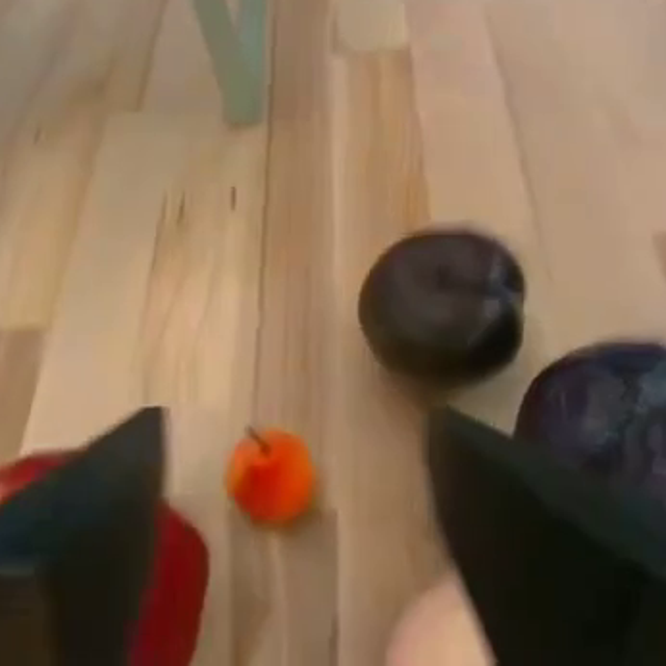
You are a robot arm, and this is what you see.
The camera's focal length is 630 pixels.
What vertical correction in the tool frame aligns the tool tip with the small orange fruit in inches?
2.4in down
Going 6.8in along the direction the fingers point: short of the small orange fruit still?
nope
